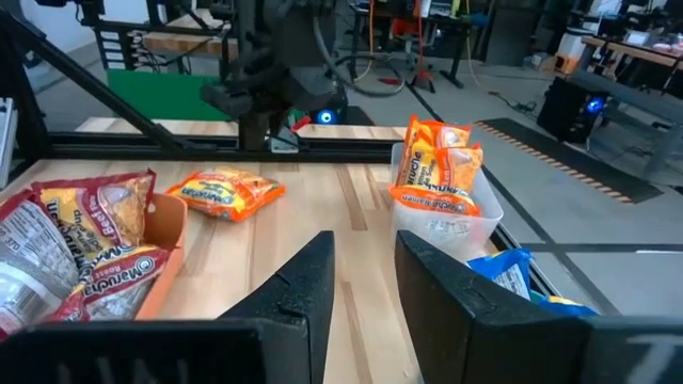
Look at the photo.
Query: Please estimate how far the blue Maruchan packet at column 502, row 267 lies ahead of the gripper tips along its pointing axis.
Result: ~15.7 centimeters
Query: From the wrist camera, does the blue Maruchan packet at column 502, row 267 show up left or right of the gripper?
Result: Right
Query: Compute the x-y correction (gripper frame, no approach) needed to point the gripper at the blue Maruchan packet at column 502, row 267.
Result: 12.8 centimeters right, 11.0 centimeters down
